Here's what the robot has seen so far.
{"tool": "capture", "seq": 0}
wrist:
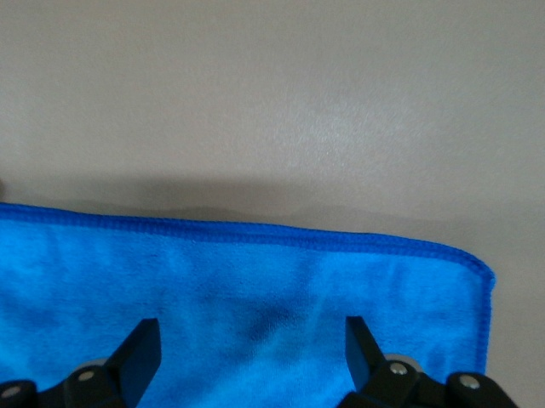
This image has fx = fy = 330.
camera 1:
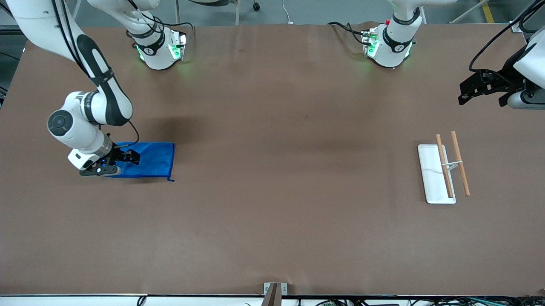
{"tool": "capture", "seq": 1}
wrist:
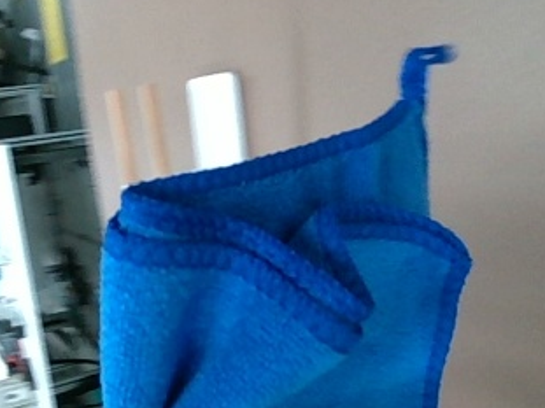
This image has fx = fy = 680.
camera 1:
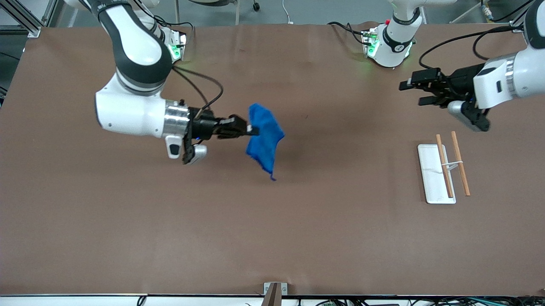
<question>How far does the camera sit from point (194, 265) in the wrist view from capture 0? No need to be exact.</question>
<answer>18 centimetres</answer>
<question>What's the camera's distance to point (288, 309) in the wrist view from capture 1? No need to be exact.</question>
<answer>13 centimetres</answer>
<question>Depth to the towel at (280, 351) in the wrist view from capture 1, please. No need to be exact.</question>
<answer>13 centimetres</answer>
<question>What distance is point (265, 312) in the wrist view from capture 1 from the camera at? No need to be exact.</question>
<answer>13 centimetres</answer>
